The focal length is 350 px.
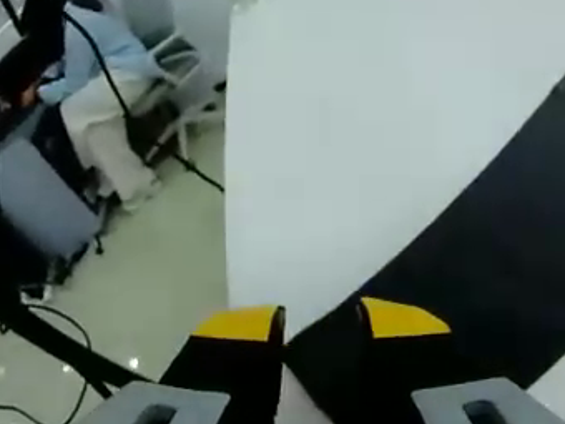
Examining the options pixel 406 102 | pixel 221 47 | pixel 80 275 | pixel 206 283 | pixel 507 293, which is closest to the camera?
pixel 507 293

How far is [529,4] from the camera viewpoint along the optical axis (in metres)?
0.27

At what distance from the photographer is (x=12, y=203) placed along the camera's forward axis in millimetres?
1504

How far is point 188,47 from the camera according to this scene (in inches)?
66.56

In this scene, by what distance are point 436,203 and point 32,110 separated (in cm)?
182.2

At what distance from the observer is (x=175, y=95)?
199.2 centimetres

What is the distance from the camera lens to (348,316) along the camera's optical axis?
0.548 feet

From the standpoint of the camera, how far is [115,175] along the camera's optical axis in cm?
167.7

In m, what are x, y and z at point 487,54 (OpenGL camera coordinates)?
(0.180, 0.132, -0.249)

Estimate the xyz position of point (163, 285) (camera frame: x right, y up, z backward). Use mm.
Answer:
(-490, -316, -1394)

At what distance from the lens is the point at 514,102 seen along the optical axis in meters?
0.20

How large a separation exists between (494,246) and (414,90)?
0.16 m

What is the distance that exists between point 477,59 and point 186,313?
1250 millimetres

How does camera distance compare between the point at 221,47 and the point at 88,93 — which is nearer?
the point at 88,93

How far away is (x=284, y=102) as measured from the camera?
0.33 metres

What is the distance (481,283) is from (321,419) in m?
0.10

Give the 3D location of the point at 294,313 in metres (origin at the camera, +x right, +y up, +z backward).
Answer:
(0.006, -0.054, -0.183)

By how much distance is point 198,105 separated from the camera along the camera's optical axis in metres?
2.16

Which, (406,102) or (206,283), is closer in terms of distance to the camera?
(406,102)

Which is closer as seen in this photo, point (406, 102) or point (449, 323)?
point (449, 323)

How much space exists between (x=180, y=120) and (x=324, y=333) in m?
1.94

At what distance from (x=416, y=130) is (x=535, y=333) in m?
0.16

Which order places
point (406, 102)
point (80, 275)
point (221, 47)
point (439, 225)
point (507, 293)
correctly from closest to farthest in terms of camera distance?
point (507, 293) → point (439, 225) → point (406, 102) → point (80, 275) → point (221, 47)
